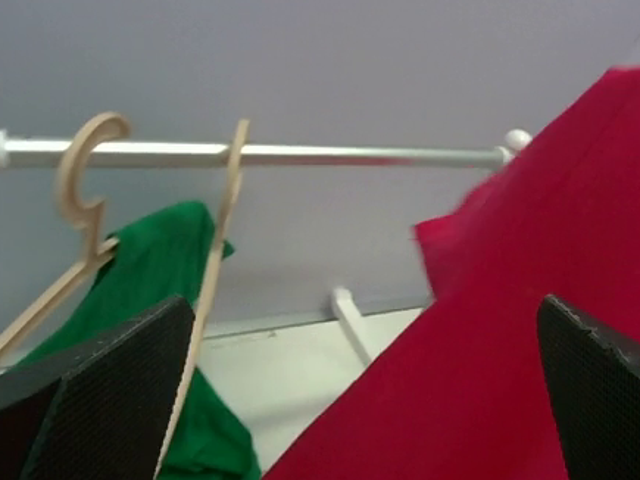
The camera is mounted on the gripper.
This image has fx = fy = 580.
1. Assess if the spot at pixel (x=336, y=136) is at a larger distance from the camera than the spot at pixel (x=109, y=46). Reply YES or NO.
YES.
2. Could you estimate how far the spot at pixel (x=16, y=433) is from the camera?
Roughly 8.1 cm.
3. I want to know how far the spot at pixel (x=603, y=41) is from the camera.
Roughly 80.5 cm.
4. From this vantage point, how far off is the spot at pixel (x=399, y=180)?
Roughly 82.2 cm.
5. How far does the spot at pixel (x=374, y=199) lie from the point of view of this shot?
Roughly 82.6 cm.
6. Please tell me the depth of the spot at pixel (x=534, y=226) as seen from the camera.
Roughly 30.2 cm.
